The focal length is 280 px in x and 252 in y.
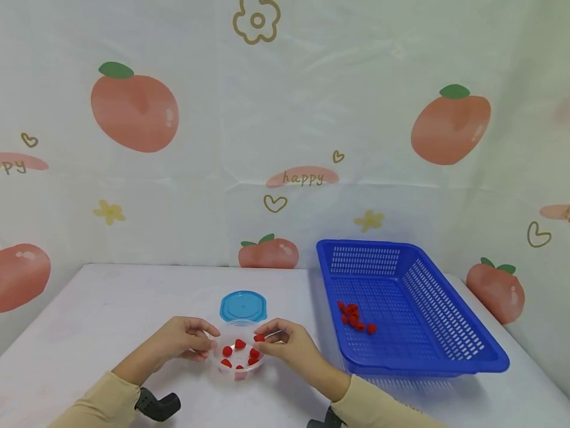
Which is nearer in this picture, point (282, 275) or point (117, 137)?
point (117, 137)

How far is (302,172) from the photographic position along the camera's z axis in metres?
0.594

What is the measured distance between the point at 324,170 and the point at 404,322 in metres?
0.404

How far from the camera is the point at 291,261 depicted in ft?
2.403

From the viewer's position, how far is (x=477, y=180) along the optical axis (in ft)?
2.030

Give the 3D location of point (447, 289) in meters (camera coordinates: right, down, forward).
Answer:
(0.329, 0.171, 0.579)

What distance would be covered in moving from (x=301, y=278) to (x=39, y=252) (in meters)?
0.621

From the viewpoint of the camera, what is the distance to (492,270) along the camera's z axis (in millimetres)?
680

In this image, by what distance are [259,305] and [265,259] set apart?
5.53 inches

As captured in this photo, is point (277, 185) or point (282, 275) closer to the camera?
point (277, 185)

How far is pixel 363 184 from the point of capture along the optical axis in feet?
2.080

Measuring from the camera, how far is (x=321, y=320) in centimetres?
61.1

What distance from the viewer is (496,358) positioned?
45.3cm

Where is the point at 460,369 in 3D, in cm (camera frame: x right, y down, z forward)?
(26.5, 26.0, 43.1)

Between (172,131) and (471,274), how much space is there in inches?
32.06

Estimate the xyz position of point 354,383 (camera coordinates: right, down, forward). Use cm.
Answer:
(9.5, 25.6, 38.3)

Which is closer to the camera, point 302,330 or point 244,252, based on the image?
point 302,330

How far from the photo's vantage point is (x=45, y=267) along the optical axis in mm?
626

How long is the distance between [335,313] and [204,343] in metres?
0.231

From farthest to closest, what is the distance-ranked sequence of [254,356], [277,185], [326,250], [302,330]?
[326,250], [277,185], [254,356], [302,330]

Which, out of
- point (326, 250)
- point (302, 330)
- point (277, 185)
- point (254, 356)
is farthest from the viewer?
point (326, 250)

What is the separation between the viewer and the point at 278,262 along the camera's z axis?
0.730m

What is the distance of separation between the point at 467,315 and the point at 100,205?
0.791m
